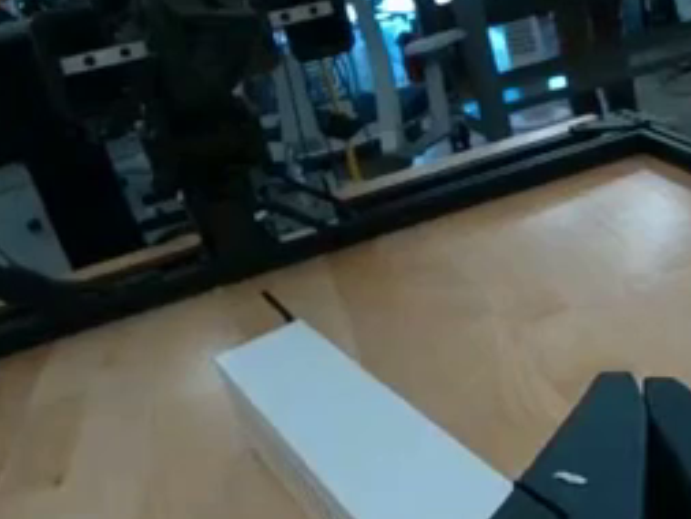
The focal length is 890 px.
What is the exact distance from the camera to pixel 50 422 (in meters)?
0.596

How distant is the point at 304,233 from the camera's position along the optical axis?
760 mm

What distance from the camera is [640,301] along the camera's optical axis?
20.27 inches

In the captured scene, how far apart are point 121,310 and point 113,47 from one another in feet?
0.793

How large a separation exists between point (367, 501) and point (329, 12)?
0.373 m

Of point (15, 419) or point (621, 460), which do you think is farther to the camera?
point (15, 419)

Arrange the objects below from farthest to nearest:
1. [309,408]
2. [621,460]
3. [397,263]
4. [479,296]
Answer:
[397,263] → [479,296] → [309,408] → [621,460]

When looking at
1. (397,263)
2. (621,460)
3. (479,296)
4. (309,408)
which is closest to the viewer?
(621,460)

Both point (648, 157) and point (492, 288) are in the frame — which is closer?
point (492, 288)

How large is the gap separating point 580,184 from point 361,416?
404mm

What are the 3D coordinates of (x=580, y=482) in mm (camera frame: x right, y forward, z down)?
(20, 73, 19)

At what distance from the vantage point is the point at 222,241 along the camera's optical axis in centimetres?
74.2

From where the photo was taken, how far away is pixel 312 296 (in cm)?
66.8

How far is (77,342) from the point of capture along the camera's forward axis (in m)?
0.709

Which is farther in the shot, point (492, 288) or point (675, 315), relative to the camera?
point (492, 288)

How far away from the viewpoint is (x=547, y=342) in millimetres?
502

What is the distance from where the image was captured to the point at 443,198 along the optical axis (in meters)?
0.783

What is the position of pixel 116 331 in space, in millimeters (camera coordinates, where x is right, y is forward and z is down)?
(-163, 704, 53)

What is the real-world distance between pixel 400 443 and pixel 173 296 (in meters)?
0.402

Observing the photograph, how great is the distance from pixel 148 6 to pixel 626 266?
1.082 ft

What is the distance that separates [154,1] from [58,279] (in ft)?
0.984

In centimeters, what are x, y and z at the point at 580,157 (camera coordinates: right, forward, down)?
(21.3, 78.8, -9.3)

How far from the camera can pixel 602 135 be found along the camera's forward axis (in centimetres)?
81.6
